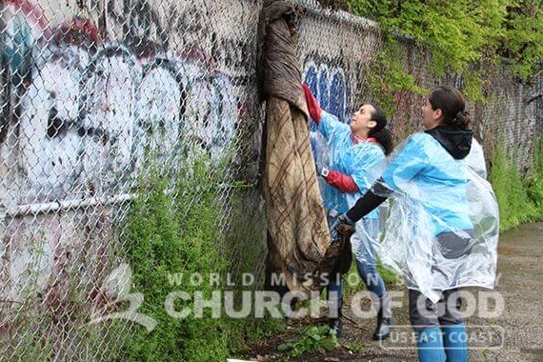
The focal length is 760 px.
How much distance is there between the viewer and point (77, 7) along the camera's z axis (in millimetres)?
3895

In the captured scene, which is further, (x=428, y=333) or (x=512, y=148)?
(x=512, y=148)

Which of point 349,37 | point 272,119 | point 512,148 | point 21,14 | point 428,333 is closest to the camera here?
point 21,14

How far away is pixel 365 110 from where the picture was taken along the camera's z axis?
18.4ft

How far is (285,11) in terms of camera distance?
5.26m

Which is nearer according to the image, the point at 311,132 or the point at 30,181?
the point at 30,181

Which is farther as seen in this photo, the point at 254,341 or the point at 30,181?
the point at 254,341

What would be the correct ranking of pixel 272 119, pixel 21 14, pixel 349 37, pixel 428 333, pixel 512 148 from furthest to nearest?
pixel 512 148 > pixel 349 37 > pixel 272 119 > pixel 428 333 > pixel 21 14

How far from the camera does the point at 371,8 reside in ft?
24.8

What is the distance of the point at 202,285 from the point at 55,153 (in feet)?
4.12

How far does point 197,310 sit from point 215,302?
0.25 metres

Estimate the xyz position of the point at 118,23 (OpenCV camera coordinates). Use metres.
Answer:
(-0.84, -0.87, 4.18)

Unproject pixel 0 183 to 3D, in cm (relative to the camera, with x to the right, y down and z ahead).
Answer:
(-125, 1, 353)

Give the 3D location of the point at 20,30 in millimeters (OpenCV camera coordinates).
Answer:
(-1169, -699, 3567)

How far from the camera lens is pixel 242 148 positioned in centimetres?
533

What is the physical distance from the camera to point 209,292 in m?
4.67

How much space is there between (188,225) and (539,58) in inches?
368

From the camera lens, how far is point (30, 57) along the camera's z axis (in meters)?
3.64

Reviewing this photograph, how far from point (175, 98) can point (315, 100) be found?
5.01 ft

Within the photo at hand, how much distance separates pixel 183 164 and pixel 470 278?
1.87m

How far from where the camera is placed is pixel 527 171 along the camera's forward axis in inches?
517

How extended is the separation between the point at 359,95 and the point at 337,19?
809 millimetres

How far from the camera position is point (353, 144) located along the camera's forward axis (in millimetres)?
5587
